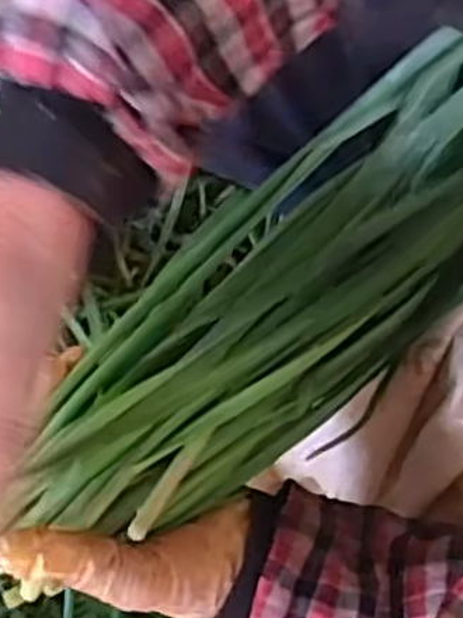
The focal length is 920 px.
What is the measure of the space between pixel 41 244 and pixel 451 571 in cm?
22.4

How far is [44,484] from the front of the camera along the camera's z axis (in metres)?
0.357

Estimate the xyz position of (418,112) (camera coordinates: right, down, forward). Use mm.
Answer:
(90, -94, 448)

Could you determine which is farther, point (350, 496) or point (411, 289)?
point (350, 496)

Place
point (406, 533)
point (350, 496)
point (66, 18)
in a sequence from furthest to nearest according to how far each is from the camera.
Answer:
point (350, 496)
point (406, 533)
point (66, 18)

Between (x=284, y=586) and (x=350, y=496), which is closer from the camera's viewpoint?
(x=284, y=586)

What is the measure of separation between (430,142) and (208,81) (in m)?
0.160

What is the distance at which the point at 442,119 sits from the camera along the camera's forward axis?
1.481 ft

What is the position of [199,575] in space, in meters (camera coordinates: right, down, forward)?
(-0.013, 0.107, 0.359)

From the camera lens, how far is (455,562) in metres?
0.379

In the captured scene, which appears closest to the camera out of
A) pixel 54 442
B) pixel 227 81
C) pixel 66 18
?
pixel 66 18

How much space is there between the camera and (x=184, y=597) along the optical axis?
360mm

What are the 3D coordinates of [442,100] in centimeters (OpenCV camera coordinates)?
(10.3, -10.2, 45.7)

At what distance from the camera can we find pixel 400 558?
1.289ft

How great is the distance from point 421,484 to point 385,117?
179mm

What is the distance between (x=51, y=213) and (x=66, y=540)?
5.12 inches

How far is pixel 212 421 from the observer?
36.5cm

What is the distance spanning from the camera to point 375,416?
1.570ft

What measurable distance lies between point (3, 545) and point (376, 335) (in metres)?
0.181

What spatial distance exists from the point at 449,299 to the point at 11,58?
0.792 feet

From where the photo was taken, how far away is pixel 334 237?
0.400 meters

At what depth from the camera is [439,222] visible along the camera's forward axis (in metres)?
0.419

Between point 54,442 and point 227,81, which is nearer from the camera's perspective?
point 227,81
